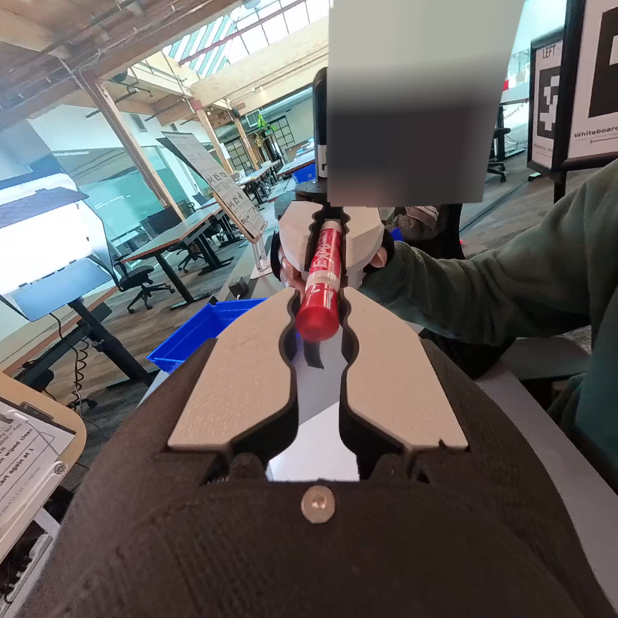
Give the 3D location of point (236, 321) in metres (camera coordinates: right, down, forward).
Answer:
(-0.026, 0.005, 0.104)

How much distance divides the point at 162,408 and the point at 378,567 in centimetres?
5.8

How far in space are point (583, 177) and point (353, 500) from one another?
3370 mm

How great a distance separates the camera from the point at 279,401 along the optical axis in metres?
0.07

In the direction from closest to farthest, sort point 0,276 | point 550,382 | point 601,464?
point 601,464
point 550,382
point 0,276

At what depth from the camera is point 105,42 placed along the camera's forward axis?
13.055ft

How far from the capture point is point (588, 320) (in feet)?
1.14

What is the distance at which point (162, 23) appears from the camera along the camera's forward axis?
3.92m

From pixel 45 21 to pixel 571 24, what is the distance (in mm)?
5813

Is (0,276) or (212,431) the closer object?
(212,431)

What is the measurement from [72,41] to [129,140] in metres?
1.19

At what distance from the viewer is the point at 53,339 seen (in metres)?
1.60

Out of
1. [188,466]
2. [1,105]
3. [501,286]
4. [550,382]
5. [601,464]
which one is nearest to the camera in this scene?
[188,466]

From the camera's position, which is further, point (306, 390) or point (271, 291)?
point (271, 291)

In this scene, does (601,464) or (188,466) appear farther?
(601,464)

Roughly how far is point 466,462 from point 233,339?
0.07 metres

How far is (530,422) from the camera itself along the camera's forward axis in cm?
33.1

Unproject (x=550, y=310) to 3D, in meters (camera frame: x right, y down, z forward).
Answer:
(0.306, 0.001, 0.348)

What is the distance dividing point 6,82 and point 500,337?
21.327ft

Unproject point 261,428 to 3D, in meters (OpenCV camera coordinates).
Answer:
(-0.011, 0.028, 0.067)

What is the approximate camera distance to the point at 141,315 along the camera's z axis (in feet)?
12.85

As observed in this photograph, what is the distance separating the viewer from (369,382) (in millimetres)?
78

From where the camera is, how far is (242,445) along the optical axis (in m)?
0.07
